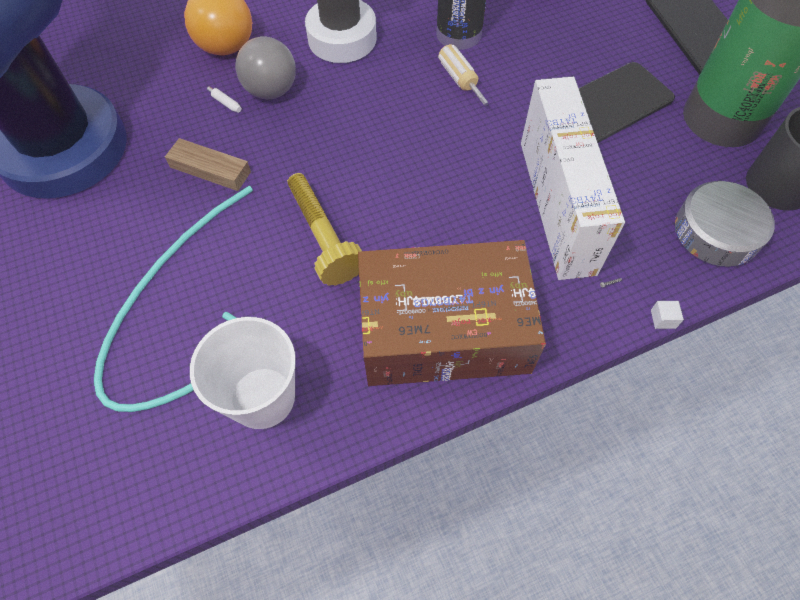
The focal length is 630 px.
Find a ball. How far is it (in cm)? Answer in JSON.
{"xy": [265, 67], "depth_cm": 68.7}
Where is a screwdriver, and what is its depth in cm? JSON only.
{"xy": [460, 70], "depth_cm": 72.8}
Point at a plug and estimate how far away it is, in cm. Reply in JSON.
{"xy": [224, 99], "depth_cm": 72.8}
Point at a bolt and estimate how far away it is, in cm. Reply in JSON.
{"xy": [335, 253], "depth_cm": 58.3}
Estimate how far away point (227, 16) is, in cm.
72.1
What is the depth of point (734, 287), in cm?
61.6
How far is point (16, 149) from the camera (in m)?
0.656
